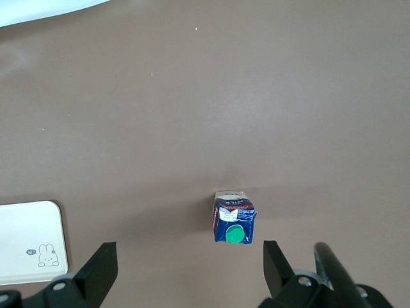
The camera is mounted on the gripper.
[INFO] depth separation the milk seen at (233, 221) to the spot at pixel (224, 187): 8.4 in
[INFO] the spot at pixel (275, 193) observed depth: 24.6 in
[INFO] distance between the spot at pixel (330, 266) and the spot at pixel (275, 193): 18.3 in
